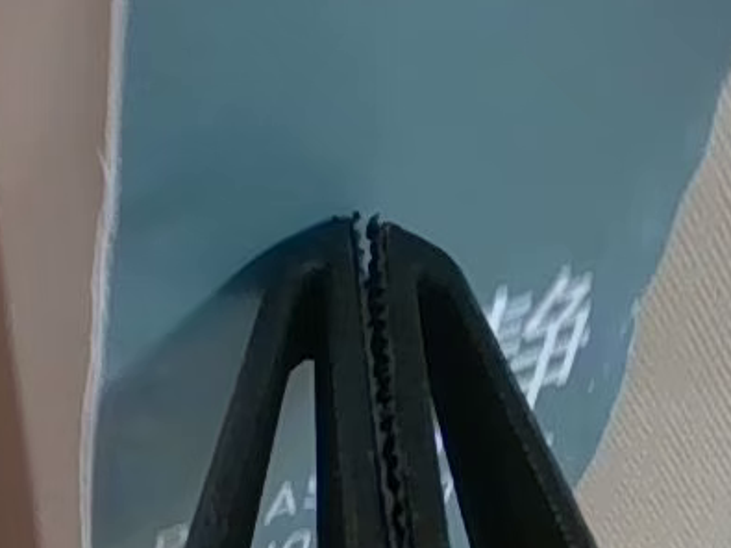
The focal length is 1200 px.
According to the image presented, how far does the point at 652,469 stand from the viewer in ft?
0.774

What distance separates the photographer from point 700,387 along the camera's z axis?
0.732 feet

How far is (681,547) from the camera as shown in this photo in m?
0.245

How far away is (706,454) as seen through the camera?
0.231 metres

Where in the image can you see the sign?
(352, 78)
